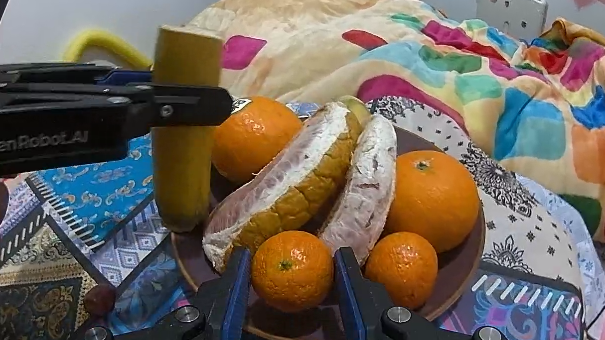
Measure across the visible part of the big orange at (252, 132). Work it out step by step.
Real size ≈ 6.0 cm
Endpoints: (218, 172), (279, 102)
Apparent size = √((279 - 218)² + (172 - 102)²) = 93 px
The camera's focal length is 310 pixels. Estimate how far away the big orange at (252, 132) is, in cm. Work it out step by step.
Depth = focal length × real size / apparent size = 310 × 6.0 / 93 = 20.0 cm
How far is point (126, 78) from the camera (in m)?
0.141
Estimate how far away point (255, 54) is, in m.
0.501
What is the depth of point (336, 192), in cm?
14.6
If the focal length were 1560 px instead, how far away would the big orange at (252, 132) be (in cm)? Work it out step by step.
Depth = focal length × real size / apparent size = 1560 × 6.0 / 93 = 100.6 cm
